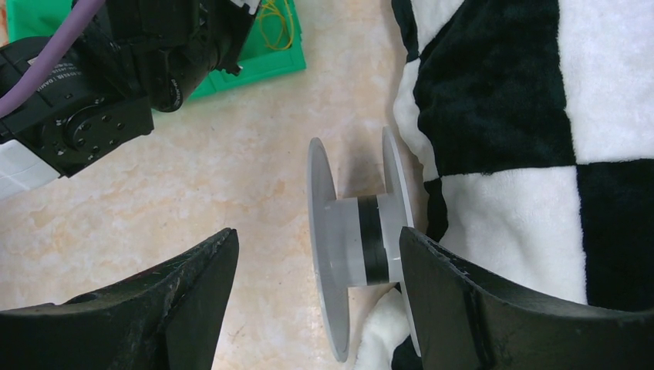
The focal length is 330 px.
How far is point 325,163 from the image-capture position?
0.303 metres

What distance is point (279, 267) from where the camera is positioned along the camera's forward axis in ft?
1.370

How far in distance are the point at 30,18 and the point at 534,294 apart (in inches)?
25.45

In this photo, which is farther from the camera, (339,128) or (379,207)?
(339,128)

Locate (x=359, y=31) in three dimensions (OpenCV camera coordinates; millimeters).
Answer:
(44, -210, 447)

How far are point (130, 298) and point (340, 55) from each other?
1.410ft

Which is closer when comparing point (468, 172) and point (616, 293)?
point (616, 293)

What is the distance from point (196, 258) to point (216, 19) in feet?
0.859

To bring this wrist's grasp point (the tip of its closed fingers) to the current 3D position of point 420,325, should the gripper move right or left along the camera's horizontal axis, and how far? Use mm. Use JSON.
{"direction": "right", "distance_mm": 37}

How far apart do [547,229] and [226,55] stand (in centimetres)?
31.8

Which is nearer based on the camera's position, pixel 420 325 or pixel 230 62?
pixel 420 325

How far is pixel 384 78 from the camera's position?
1.422ft

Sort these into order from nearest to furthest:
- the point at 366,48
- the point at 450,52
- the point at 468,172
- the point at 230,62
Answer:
the point at 468,172
the point at 450,52
the point at 230,62
the point at 366,48

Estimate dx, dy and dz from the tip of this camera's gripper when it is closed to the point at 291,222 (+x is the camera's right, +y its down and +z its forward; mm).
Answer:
(-42, 24, 275)

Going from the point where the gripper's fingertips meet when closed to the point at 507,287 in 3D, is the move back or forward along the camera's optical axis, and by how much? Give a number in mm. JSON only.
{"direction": "back", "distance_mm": 66}

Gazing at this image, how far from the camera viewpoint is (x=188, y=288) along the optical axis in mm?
93

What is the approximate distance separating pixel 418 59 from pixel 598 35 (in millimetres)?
172

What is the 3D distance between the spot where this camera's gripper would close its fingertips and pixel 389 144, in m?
0.133

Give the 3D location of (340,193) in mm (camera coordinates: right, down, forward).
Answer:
(17, 7, 419)

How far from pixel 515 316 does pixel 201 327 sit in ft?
0.286

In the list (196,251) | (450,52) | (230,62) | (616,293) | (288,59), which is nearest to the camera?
(196,251)

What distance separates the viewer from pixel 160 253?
0.441 metres

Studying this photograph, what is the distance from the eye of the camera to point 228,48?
0.325 m

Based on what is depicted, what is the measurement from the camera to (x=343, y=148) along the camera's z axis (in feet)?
1.402

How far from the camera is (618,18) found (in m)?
0.212

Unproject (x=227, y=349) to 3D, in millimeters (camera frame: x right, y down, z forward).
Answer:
(-123, 201, 411)

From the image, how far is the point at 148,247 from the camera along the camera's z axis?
0.444m
